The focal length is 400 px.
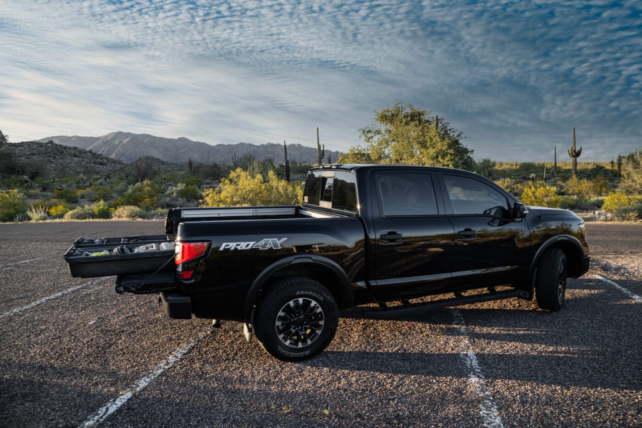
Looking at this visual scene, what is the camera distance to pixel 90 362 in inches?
157

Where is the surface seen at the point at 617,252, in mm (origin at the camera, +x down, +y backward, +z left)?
(915, -9516, -7117)

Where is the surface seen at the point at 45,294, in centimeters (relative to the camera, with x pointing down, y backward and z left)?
(131, -647, 451)

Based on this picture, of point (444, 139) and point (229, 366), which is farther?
point (444, 139)

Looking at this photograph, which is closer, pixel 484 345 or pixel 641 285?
pixel 484 345

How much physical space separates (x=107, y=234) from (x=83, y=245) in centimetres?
1020

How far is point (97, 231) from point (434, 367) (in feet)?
46.3

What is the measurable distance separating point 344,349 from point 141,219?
1854cm

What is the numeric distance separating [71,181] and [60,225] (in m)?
30.3

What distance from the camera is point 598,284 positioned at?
6.62 meters

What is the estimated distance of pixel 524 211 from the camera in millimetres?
4918

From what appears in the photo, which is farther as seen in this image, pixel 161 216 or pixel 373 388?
pixel 161 216

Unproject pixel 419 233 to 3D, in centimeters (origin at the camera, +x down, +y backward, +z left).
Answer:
(21, -439, -110)

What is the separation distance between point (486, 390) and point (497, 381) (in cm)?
20

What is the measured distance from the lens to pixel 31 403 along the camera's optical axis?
3.24 metres

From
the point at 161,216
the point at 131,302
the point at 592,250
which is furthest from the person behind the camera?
the point at 161,216

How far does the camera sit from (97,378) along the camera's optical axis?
12.0ft

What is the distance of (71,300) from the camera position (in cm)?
612

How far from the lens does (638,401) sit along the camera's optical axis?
3.19 m

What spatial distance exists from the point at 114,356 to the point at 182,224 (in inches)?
67.5

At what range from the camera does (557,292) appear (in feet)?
16.9

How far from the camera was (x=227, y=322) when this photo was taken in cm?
514

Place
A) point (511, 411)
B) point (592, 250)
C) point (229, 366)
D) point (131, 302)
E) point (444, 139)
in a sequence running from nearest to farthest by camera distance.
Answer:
point (511, 411)
point (229, 366)
point (131, 302)
point (592, 250)
point (444, 139)
